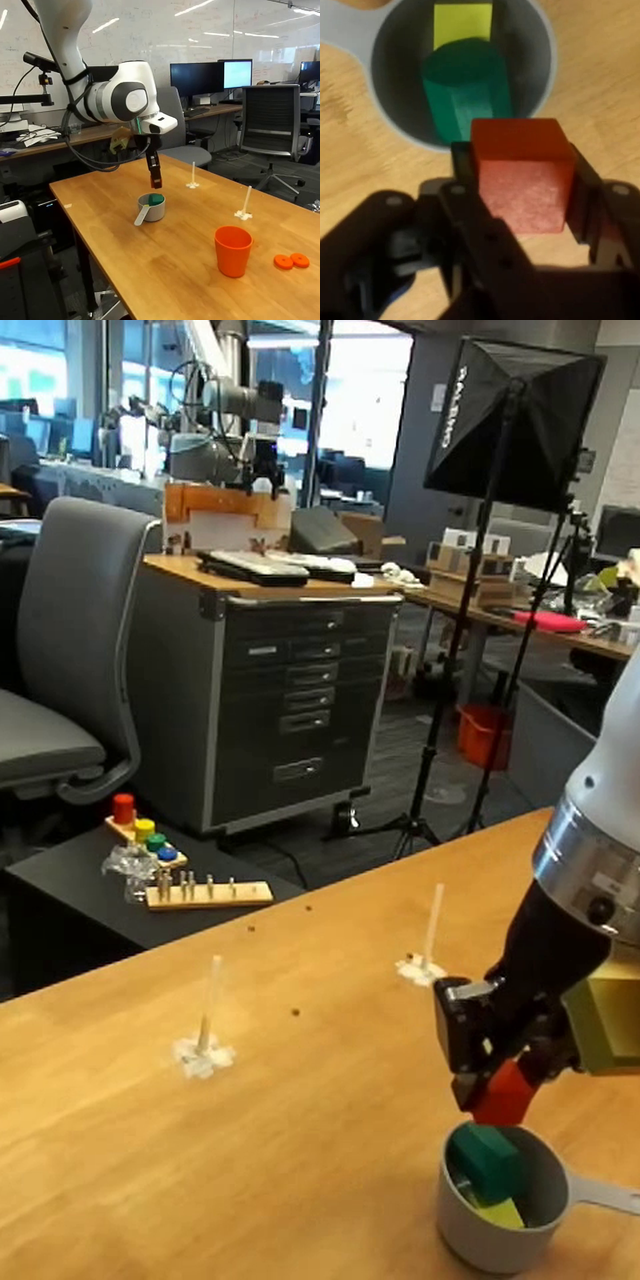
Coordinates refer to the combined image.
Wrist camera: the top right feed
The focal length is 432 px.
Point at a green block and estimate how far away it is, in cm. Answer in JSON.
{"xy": [467, 89], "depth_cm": 18.5}
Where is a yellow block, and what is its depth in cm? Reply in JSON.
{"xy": [462, 20], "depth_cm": 20.4}
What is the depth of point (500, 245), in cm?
9.4
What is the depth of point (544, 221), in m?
0.15
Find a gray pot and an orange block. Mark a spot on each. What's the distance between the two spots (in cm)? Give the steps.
Gray pot: at (321, 18), depth ≈ 17.9 cm
Orange block: at (524, 195), depth ≈ 14.5 cm
Gap in the image plane ≈ 10.3 cm
Depth gap = 17.9 − 14.5 = 3.4 cm
Straight-line distance = √(gap in the image plane² + depth gap²) = √(10.3² + 3.4²) = 10.8 cm
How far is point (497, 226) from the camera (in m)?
0.10
